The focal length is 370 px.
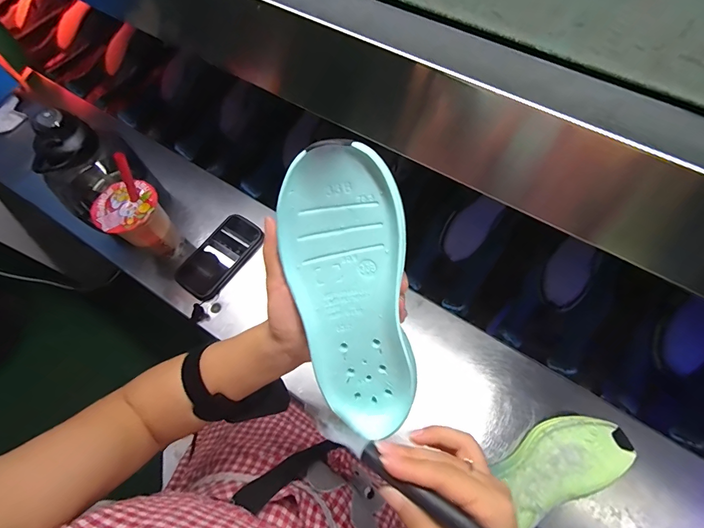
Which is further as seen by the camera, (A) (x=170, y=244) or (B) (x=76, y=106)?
(B) (x=76, y=106)

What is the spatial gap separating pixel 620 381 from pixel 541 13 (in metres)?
0.59

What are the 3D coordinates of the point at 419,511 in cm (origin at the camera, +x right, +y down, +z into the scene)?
(4.3, 15.7, 23.7)

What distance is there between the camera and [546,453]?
1.609ft

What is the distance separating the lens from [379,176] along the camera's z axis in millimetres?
242

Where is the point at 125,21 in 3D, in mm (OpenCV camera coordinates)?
(-566, -607, 937)

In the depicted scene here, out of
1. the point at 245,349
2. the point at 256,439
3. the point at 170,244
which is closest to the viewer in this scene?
the point at 245,349

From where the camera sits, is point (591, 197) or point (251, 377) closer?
point (251, 377)

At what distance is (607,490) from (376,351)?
0.44 metres

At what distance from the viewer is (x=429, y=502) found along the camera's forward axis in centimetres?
23.7

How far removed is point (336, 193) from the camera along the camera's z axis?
9.97 inches

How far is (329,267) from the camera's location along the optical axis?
0.28 m

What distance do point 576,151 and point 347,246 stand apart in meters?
0.42

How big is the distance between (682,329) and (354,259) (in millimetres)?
612

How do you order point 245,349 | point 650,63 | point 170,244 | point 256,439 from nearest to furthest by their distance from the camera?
1. point 650,63
2. point 245,349
3. point 256,439
4. point 170,244

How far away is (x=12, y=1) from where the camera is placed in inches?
43.06

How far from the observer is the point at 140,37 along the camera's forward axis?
942mm

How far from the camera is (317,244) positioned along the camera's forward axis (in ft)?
0.90

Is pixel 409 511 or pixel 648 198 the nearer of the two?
pixel 409 511

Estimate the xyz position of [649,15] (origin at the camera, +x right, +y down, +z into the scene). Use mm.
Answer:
(209, -175, 253)

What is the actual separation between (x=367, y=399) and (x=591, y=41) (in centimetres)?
31.1

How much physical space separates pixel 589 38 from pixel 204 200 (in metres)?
0.65

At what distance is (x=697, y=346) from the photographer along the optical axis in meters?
0.57
